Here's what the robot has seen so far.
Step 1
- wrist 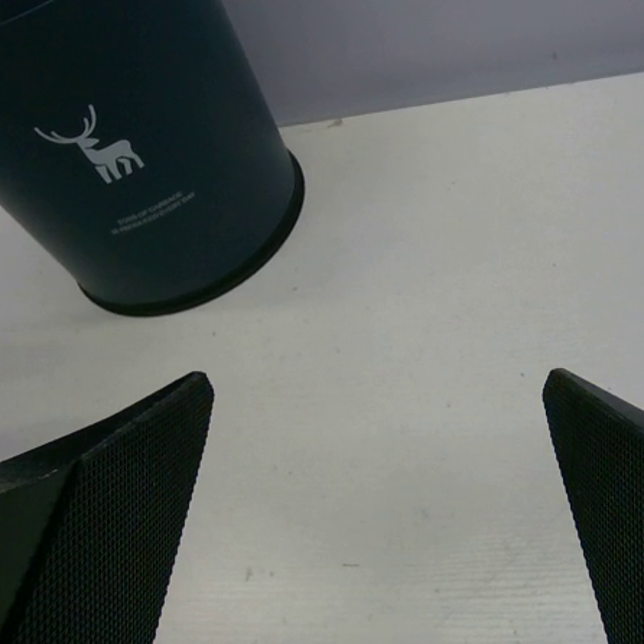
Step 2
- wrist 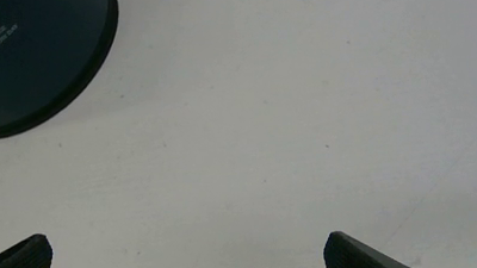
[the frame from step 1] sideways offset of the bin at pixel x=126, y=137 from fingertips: 16.1cm to the left.
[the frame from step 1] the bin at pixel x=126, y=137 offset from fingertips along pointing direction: 22.7cm.
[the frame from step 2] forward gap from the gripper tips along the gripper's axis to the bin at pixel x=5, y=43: 24.5cm.
